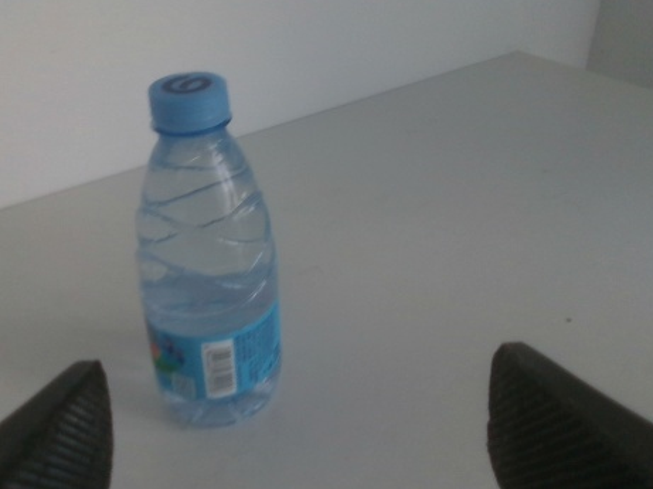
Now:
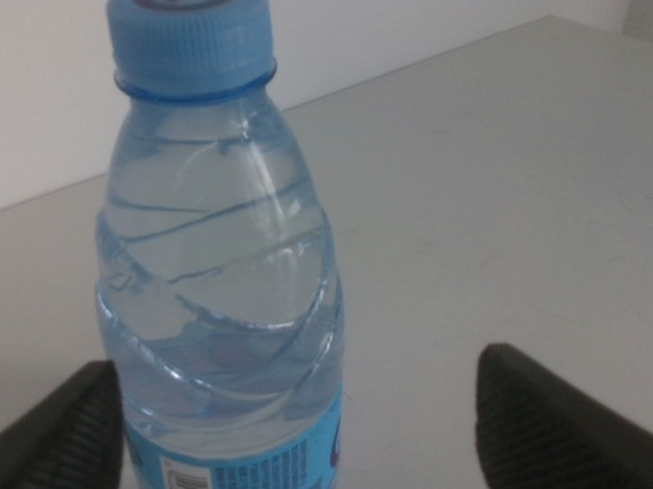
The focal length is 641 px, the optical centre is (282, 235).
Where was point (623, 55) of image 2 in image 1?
[571, 81]
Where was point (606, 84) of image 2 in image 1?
[549, 102]
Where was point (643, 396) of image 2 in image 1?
[501, 279]
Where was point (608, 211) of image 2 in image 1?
[517, 184]
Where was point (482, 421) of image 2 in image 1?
on the gripper
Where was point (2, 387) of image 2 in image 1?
[114, 270]
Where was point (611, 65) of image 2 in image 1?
[558, 89]
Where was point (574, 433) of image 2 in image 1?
on the gripper
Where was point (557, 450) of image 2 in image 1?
on the gripper
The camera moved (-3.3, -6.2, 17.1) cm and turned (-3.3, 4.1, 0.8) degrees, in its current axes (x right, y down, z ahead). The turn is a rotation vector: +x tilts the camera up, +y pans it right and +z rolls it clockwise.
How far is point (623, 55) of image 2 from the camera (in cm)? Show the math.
In image 1: (571, 81)
Lens distortion: small
Without the rotation = (571, 81) rotated by (3.3, -4.1, -0.8) degrees = (519, 43)
Parallax in x = 519 - 623 = -104 px
Pixels from centre = 519 - 282 = 237 px
Depth = (focal length * move right - pixels from centre * move ahead) / parallax = (641 * (-3.3) - 237 * 17.1) / (-104) = (-2115.3 - 4052.7) / (-104) = -6168 / (-104) = 59.3 cm
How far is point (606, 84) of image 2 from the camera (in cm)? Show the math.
In image 1: (549, 102)
Lens distortion: small
Without the rotation = (549, 102) rotated by (3.3, -4.1, -0.8) degrees = (498, 64)
Parallax in x = 498 - 606 = -108 px
Pixels from centre = 498 - 282 = 216 px
Depth = (focal length * move right - pixels from centre * move ahead) / parallax = (641 * (-3.3) - 216 * 17.1) / (-108) = (-2115.3 - 3693.6) / (-108) = -5808.9 / (-108) = 53.8 cm
